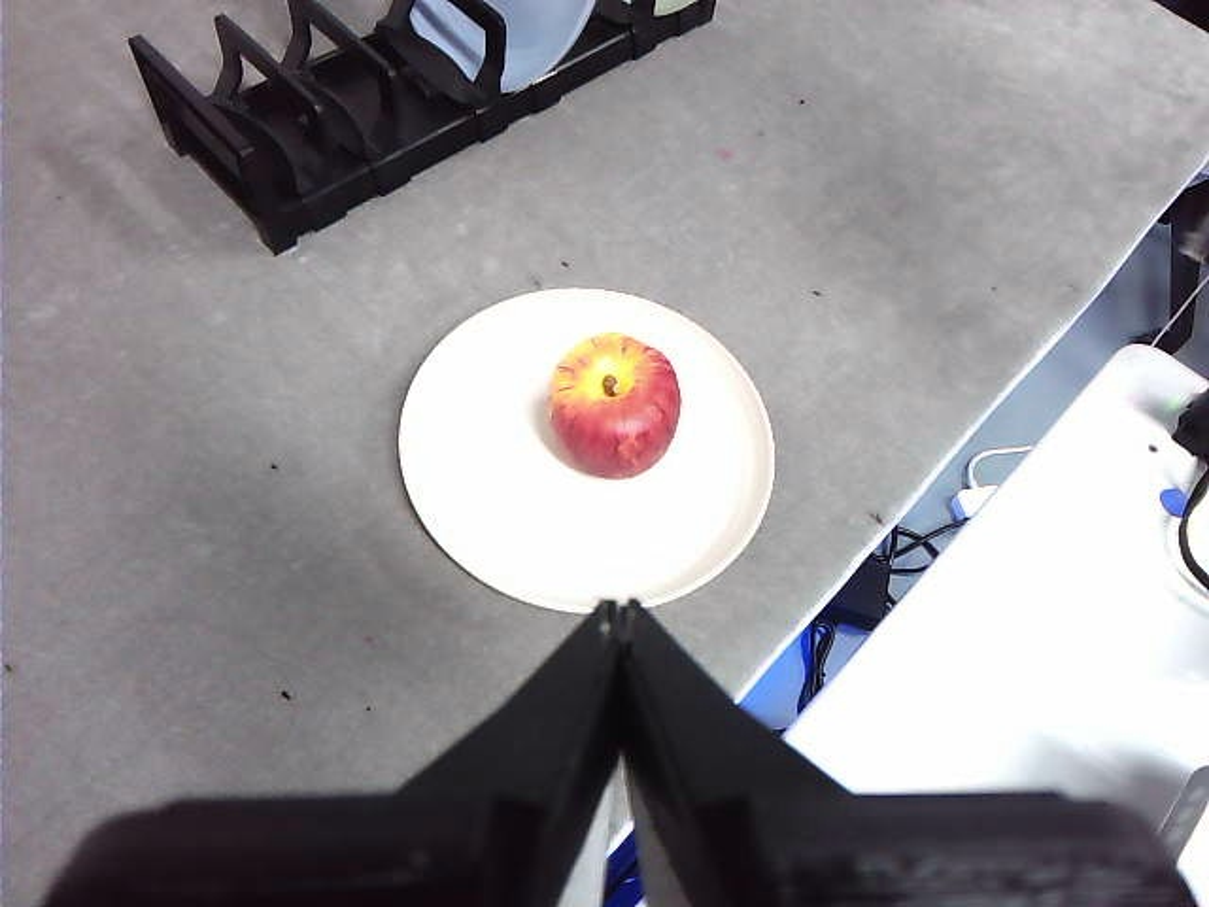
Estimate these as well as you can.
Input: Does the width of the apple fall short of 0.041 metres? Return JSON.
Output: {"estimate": false}
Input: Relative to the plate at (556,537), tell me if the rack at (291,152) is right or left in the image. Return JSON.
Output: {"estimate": "left"}
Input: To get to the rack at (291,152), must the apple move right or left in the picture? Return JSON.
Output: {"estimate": "left"}
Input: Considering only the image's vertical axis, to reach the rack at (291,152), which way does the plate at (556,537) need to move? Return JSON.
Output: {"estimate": "up"}
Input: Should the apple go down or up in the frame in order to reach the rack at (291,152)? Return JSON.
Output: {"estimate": "up"}
